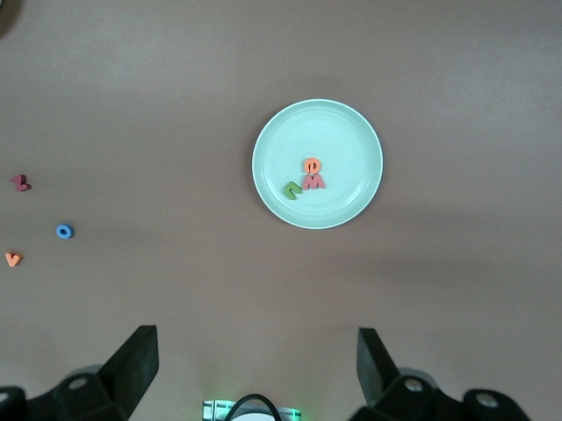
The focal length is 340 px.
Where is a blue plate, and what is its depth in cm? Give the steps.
Location: (325, 131)
Endpoints: (252, 164), (382, 164)
Size in pixels = 382 - 252 = 130 px
Actual size ≈ 19.8 cm
Depth = focal length · actual size / size in pixels = 340 · 19.8 / 130 = 51.8 cm
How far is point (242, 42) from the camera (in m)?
0.498
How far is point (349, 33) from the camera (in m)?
0.491
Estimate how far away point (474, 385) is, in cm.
64.7
